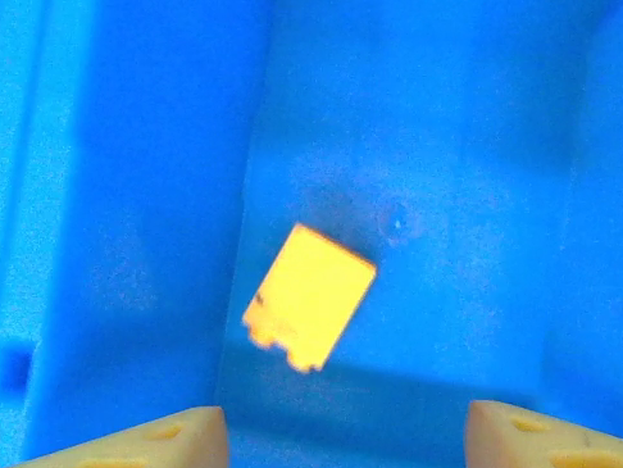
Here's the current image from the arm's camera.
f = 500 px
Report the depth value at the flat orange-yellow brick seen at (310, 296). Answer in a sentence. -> The flat orange-yellow brick seen at (310, 296) is at a depth of 6.6 in.
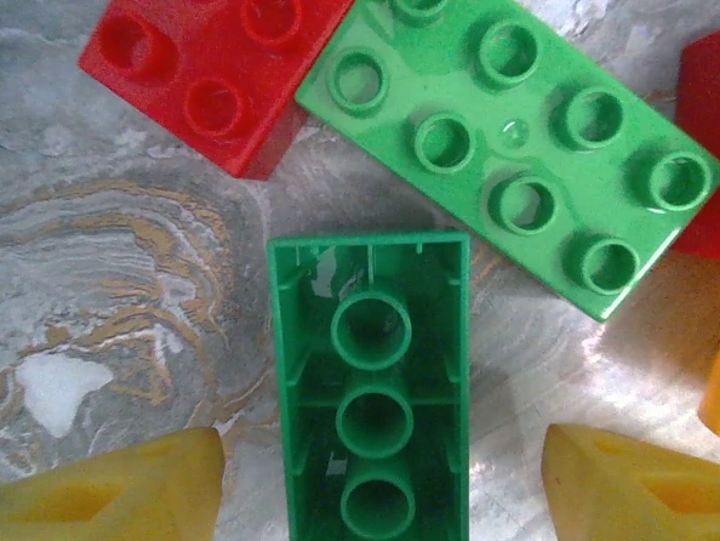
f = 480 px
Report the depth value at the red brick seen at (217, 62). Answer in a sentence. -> The red brick seen at (217, 62) is at a depth of 3.0 in.
